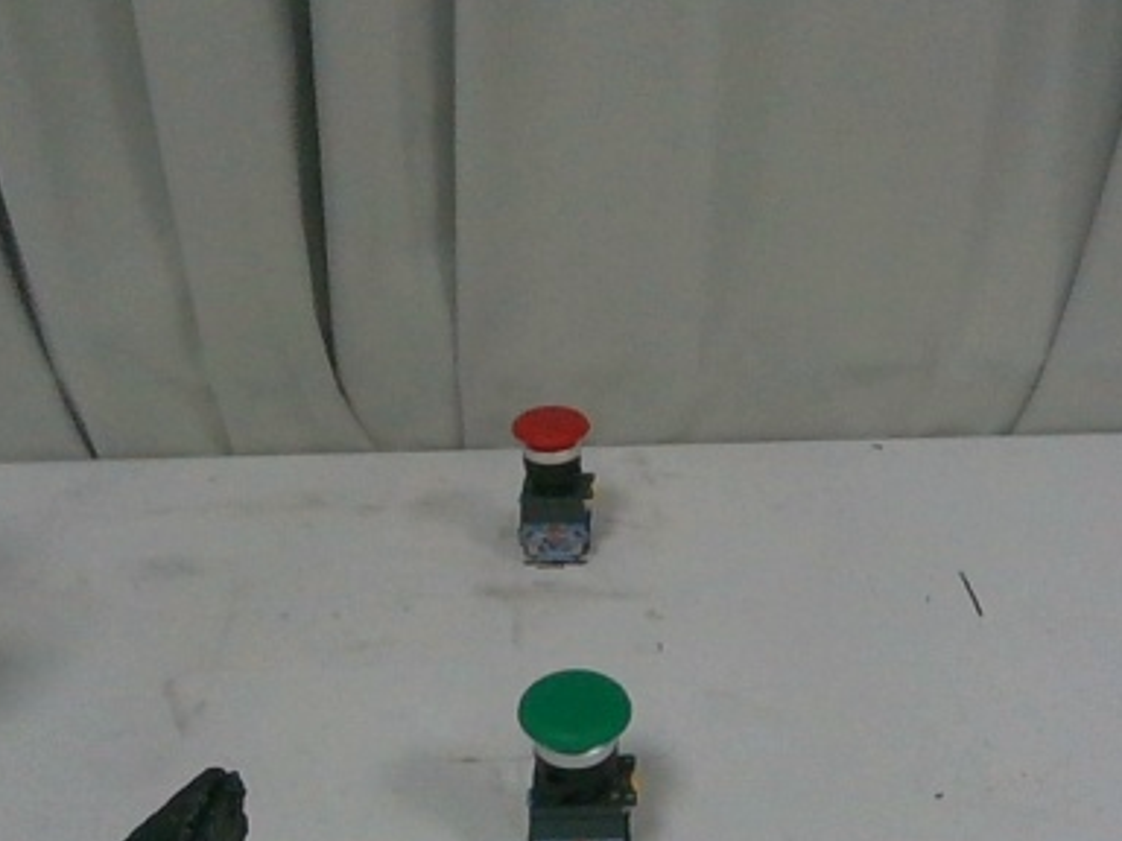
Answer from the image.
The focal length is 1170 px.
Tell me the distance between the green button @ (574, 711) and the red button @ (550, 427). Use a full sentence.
Between the green button @ (574, 711) and the red button @ (550, 427), the distance is 8.6 in.

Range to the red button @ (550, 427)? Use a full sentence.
From where the picture was taken, the red button @ (550, 427) is about 22.5 in away.

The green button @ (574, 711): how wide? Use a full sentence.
The physical width of the green button @ (574, 711) comes out to 1.4 in.

